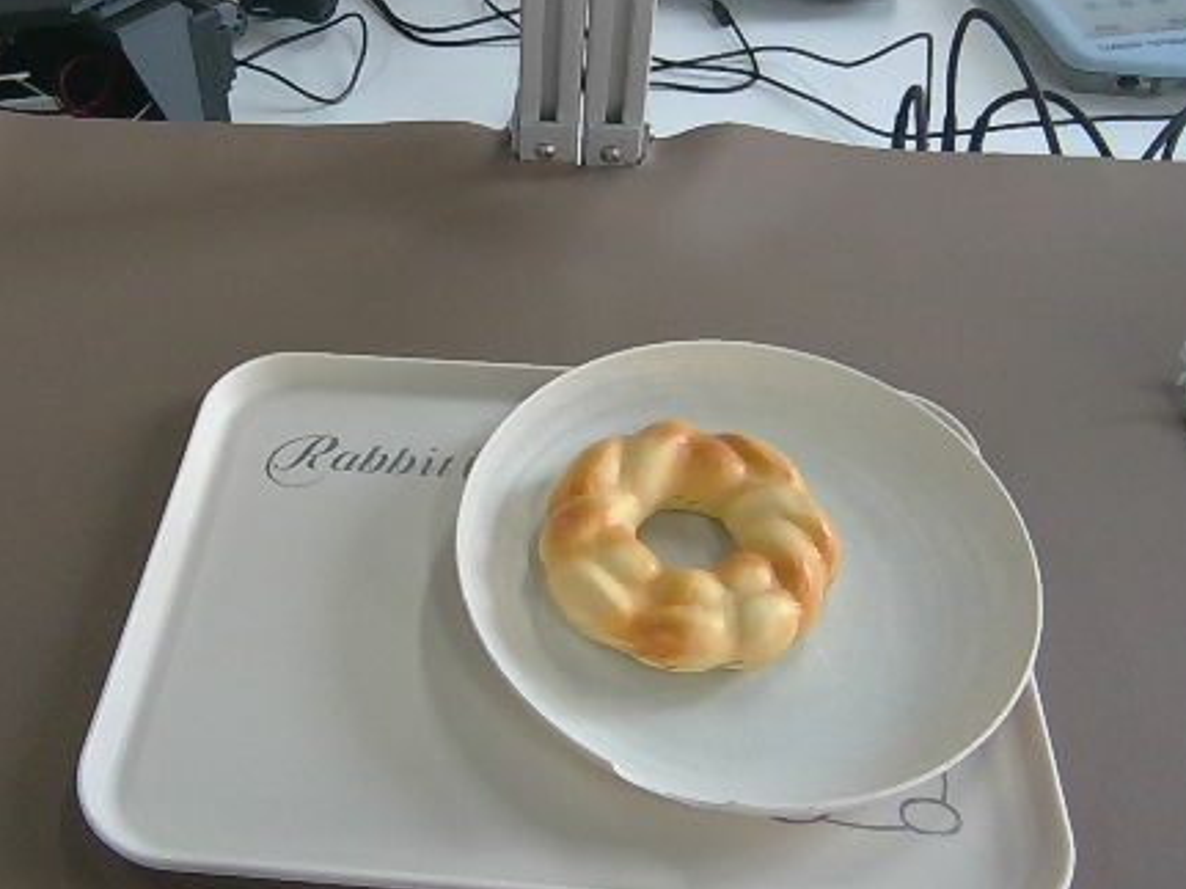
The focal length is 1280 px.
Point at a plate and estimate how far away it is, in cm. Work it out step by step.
Position in the image: (890, 637)
Edges: (460, 579), (1038, 579)
Apparent size = 1038 - 460 = 578 px
True size ~ 19.8 cm
Distance = focal length * true size / apparent size = 1280 * 19.8 / 578 = 43.8 cm
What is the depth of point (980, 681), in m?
0.419
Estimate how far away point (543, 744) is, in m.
0.420
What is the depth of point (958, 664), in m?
0.429
